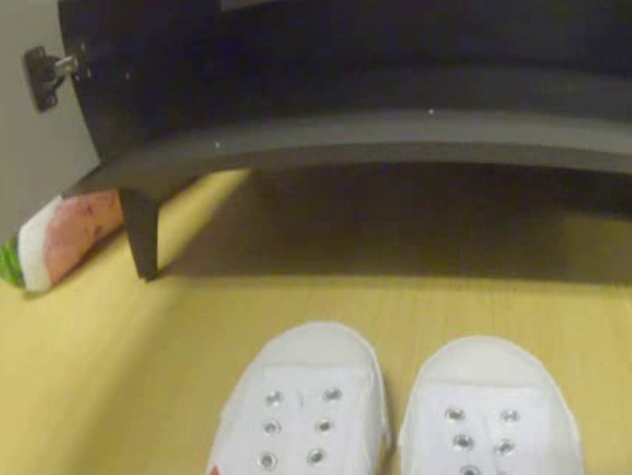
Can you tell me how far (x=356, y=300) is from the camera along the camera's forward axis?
0.316 meters

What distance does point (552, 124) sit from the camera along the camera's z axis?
0.260m

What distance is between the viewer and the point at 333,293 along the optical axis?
12.97 inches

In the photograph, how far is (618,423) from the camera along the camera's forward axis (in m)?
0.184

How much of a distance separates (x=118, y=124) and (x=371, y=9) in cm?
28.1

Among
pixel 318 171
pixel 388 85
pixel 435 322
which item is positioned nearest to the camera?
pixel 435 322

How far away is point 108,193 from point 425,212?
13.01 inches

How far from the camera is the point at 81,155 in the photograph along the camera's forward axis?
0.345 meters

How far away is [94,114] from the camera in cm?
36.9

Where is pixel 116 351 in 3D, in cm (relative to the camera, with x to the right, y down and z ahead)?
(-16.0, 8.6, 33.6)

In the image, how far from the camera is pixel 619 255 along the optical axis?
1.000ft

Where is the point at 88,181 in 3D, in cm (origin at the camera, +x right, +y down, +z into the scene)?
(-17.9, -6.0, 33.7)

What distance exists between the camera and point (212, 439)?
0.242 meters

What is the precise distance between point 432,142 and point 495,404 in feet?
0.523

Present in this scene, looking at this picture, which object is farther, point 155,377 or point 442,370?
point 155,377

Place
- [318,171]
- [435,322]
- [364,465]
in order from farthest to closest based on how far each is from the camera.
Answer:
1. [318,171]
2. [435,322]
3. [364,465]

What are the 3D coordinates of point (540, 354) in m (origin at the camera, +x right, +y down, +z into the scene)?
(0.129, 0.073, 0.238)

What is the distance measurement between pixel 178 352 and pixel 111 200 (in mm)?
256

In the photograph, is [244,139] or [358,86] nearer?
[244,139]

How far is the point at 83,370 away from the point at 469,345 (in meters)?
0.290

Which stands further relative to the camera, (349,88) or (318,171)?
(318,171)

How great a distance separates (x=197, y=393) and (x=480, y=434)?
18.1cm

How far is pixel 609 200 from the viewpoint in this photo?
1.236 feet
